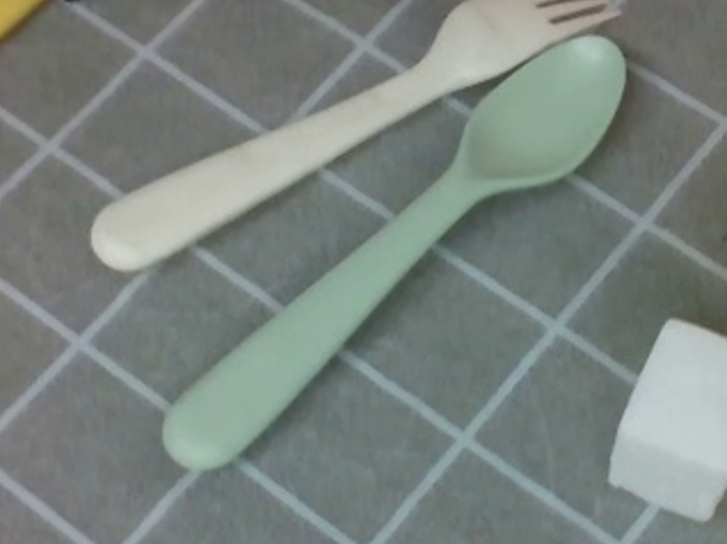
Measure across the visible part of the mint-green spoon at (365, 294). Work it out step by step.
True size ≈ 16.2 cm
Endpoints: (187, 468), (617, 48)
Size in pixels = √((617 − 187)² + (468 − 48)²) = 601 px
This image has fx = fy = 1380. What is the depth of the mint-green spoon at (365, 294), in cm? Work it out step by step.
Depth = focal length × true size ÷ size in pixels = 1380 × 16.2 ÷ 601 = 37.2 cm
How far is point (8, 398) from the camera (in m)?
0.36
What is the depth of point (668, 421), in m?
0.31
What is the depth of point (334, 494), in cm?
34.6
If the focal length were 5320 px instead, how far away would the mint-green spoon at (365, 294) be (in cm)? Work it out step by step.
Depth = focal length × true size ÷ size in pixels = 5320 × 16.2 ÷ 601 = 143.4 cm
